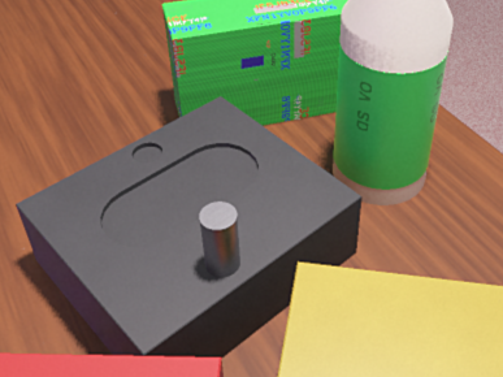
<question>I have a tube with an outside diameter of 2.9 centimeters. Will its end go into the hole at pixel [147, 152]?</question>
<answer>No</answer>
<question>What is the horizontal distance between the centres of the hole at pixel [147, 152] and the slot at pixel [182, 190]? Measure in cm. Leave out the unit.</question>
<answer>4.2</answer>
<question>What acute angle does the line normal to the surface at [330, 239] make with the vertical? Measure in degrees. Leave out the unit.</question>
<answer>90</answer>
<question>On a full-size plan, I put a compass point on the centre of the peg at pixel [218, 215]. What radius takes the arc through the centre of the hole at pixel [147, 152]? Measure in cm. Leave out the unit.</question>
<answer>10.2</answer>
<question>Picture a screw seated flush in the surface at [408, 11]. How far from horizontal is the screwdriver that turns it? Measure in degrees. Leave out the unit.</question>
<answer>29</answer>
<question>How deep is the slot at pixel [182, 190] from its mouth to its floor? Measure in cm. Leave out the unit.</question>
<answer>0.4</answer>
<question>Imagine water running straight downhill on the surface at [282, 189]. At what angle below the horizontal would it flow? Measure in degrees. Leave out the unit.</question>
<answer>0</answer>
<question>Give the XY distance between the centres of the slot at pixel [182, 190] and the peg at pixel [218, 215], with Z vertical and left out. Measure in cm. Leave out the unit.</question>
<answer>6.0</answer>
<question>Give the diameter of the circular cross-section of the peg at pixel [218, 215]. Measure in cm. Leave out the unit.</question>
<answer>1.8</answer>
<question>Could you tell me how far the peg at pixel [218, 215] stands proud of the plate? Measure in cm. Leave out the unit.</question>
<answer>3.7</answer>
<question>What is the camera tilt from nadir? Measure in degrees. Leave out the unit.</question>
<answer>45</answer>
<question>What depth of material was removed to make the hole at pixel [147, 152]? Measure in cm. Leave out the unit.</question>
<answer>0.4</answer>
